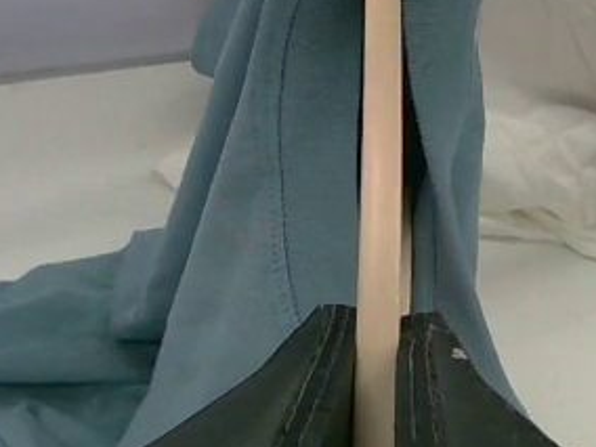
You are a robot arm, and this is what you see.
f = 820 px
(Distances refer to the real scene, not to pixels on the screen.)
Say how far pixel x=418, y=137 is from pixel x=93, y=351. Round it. It's about 29cm.
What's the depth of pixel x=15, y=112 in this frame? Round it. Depth: 59cm.
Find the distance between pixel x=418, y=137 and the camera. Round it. The depth is 16cm.
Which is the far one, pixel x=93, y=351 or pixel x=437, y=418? Pixel x=93, y=351 is the more distant one.
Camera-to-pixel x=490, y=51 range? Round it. Looks like 64cm.
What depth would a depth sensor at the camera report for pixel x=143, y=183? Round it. 57cm.
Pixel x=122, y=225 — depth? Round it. Roughly 53cm.
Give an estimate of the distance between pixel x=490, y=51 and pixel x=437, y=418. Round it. About 59cm.
